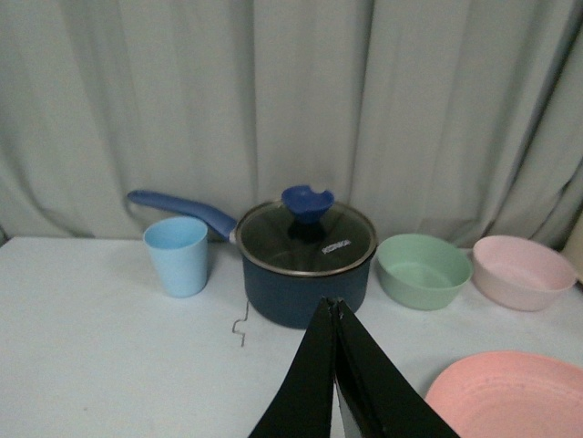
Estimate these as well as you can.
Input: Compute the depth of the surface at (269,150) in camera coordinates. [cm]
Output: Its depth is about 46.1 centimeters.
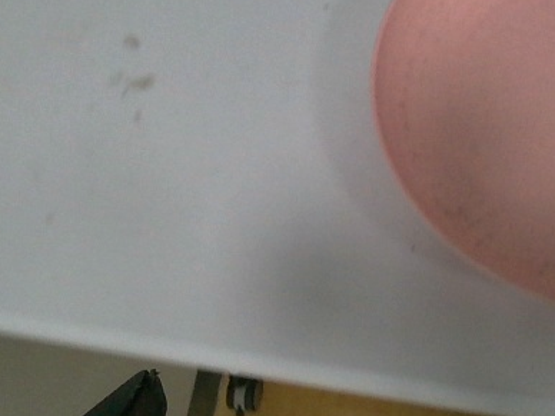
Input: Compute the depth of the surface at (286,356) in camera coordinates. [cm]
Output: Its depth is about 25.3 centimeters.
